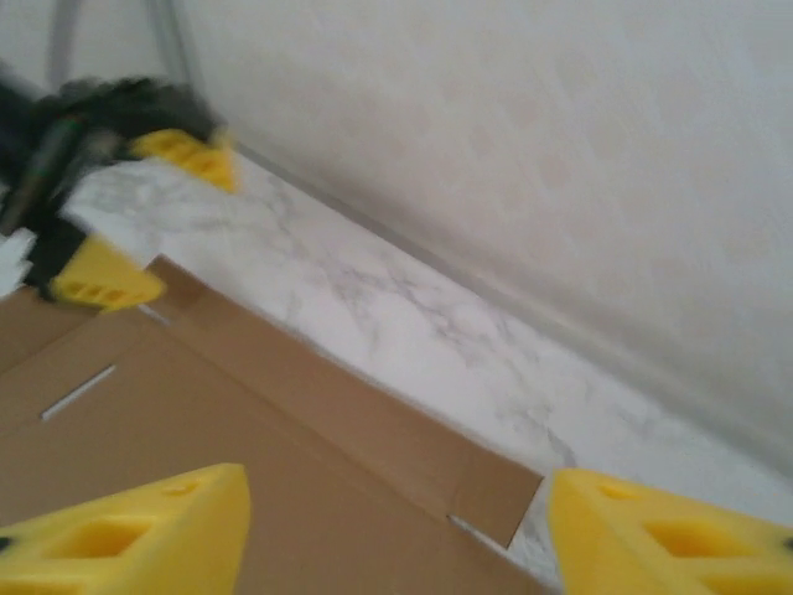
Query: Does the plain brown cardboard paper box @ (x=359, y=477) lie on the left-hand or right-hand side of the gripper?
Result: Left, judging by the image.
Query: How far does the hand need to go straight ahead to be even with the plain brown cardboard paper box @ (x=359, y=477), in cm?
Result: Approximately 16.6 cm.
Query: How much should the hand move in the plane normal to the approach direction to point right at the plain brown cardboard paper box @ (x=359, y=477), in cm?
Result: Go 2.6 cm to the left and 16.1 cm down.
